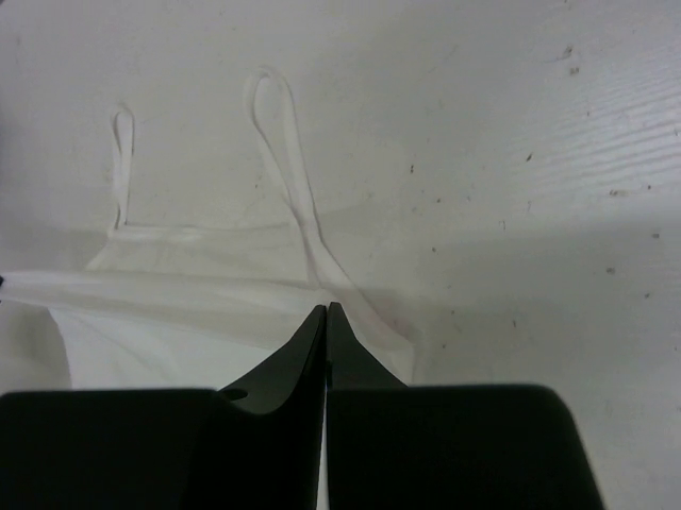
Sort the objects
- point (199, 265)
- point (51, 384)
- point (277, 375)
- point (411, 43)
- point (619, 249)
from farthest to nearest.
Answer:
point (51, 384), point (199, 265), point (411, 43), point (619, 249), point (277, 375)

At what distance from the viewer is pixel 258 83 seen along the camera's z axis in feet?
0.82

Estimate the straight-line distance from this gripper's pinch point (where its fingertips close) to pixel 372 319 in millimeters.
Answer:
77

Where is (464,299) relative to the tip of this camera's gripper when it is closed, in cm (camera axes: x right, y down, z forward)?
(6.2, 0.0, 4.6)

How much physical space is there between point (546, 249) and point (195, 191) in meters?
0.22

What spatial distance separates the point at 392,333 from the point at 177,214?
0.18 metres

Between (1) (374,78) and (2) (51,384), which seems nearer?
(1) (374,78)

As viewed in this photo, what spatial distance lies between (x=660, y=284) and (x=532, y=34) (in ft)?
0.36

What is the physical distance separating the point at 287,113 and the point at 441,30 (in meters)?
0.09

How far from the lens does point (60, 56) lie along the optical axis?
1.218 ft

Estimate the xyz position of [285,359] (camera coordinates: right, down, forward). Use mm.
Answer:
(-13, 23, 95)

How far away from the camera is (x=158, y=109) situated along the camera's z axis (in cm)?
30.3

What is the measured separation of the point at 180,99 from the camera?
0.947ft

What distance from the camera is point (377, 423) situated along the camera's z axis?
0.03 metres

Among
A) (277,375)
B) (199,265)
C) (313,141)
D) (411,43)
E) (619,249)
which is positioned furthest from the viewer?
(199,265)

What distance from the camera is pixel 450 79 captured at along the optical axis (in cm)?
18.8

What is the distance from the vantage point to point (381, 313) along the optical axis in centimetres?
22.0

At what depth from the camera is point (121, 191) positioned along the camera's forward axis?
338mm

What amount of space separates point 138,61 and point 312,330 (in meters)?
0.29

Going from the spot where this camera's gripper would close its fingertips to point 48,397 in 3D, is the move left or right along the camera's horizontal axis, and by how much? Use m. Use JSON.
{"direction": "left", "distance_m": 0.019}

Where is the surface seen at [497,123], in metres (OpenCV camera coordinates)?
(0.067, -0.058, 0.179)

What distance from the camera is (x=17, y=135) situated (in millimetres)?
435

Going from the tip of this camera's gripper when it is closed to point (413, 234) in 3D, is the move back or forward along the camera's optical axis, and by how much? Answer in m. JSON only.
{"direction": "forward", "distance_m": 0.056}

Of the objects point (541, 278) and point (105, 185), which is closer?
point (541, 278)

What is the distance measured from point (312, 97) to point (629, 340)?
0.620ft

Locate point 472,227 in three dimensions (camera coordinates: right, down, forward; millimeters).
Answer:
(59, -14, 190)

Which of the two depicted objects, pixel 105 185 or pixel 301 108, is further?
pixel 105 185
